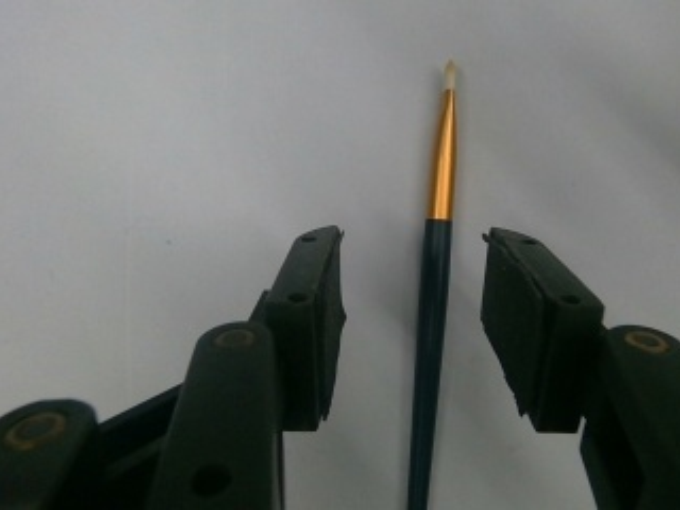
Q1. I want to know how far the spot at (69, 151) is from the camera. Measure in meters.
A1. It's 0.142 m away.

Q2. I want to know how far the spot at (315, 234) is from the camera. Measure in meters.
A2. It's 0.104 m away.

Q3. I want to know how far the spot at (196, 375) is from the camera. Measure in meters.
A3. It's 0.064 m away.

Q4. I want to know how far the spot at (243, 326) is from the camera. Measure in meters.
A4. It's 0.074 m away.

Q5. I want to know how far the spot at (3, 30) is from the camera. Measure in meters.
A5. It's 0.142 m away.

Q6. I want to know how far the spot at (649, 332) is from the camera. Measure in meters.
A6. It's 0.068 m away.

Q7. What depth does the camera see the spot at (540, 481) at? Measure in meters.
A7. 0.134 m.

